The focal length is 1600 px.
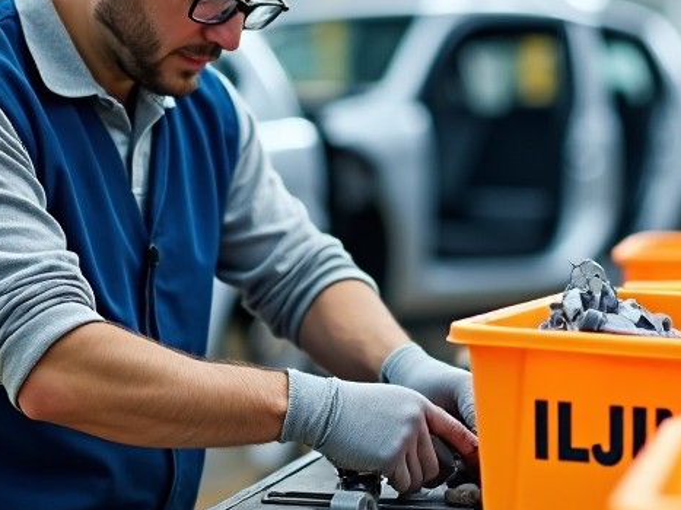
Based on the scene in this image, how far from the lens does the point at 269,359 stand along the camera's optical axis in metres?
5.70

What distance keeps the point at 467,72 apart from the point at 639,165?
3.45 feet

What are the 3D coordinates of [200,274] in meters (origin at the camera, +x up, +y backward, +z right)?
(-0.03, -2.16, -0.19)

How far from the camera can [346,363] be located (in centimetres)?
226

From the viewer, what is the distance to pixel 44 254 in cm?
177

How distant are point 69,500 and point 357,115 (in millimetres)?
4991

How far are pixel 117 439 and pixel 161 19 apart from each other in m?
0.52

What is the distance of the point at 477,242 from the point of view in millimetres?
7942

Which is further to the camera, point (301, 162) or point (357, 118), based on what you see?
point (357, 118)

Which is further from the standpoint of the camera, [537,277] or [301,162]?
[537,277]

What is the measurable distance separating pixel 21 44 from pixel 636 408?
0.91 metres

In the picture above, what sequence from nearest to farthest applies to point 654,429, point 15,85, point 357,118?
point 654,429 → point 15,85 → point 357,118

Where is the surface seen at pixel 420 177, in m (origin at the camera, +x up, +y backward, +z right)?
(0.33, -6.86, 0.34)

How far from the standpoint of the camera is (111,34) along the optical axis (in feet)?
6.53

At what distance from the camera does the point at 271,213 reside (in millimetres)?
2353

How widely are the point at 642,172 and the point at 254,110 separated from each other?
427 cm

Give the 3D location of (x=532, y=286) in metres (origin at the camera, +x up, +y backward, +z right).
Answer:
(-0.15, -7.39, 0.89)

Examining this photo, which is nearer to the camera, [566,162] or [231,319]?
[231,319]

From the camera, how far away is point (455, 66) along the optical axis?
8.35 metres

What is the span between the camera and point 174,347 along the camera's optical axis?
82.5 inches

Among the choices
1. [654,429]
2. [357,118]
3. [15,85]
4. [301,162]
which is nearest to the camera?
[654,429]

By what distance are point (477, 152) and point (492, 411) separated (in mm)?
6782

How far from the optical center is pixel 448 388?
2025 mm
